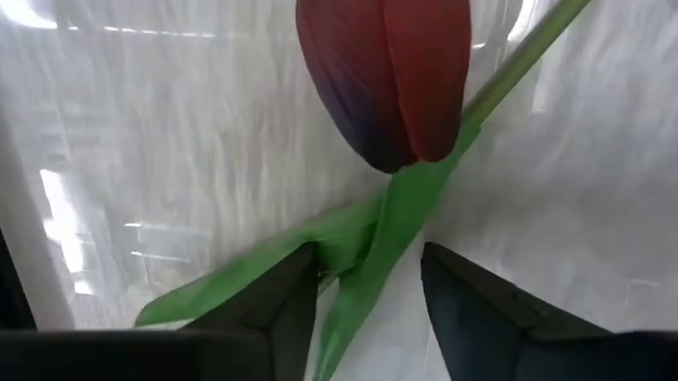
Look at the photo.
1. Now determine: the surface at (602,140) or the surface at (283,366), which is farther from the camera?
the surface at (602,140)
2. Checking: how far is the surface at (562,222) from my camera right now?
It's about 3.7in away.
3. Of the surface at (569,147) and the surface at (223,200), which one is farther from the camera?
the surface at (223,200)
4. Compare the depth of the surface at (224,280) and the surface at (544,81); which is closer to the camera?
The nearer one is the surface at (544,81).
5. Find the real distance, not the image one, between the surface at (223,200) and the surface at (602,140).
Around 4.1in.
